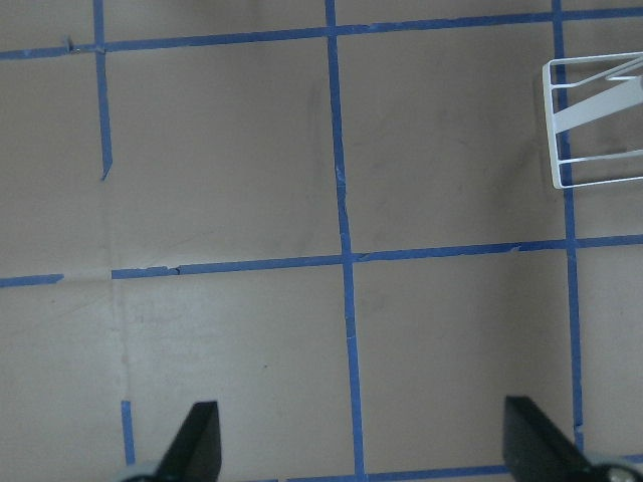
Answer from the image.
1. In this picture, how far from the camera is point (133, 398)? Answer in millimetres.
501
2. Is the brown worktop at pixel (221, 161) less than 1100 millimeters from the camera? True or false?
true
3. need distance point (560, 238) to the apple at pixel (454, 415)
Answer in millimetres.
can't see any apple
